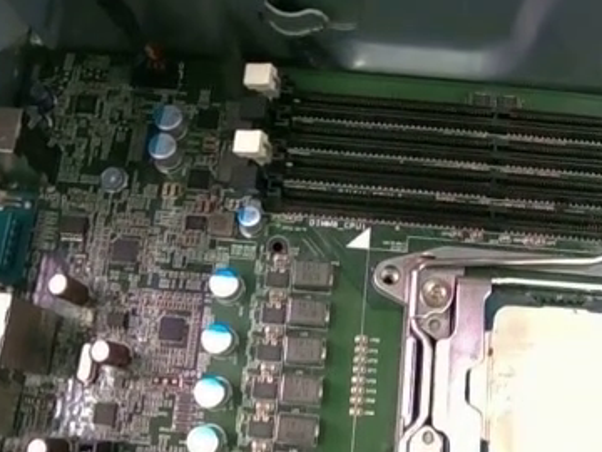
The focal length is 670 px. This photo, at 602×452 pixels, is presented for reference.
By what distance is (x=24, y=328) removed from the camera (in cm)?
16.9

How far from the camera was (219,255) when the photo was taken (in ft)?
0.625

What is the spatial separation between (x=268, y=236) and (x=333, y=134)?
3.5cm

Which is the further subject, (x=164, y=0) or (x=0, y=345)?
(x=164, y=0)

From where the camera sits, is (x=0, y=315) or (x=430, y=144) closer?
(x=0, y=315)

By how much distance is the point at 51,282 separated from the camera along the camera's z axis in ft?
0.586

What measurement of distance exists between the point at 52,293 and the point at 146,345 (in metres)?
0.028

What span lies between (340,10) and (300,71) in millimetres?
26

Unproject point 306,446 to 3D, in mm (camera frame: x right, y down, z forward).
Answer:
(2, 57, 170)

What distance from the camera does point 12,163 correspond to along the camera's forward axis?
0.182 metres

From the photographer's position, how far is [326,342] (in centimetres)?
18.1

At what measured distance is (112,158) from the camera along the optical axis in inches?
7.94

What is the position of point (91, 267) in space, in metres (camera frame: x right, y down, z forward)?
(-0.059, 0.012, 0.192)

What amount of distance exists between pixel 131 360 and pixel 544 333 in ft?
0.367

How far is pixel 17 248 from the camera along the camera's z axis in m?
0.191

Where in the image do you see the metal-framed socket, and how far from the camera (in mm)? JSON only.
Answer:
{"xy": [423, 355], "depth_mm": 174}

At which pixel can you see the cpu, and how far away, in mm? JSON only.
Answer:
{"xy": [559, 399], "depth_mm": 166}

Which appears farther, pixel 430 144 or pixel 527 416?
pixel 430 144

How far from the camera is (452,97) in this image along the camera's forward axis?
0.200 meters

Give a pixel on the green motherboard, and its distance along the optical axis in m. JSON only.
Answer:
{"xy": [149, 273], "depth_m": 0.190}
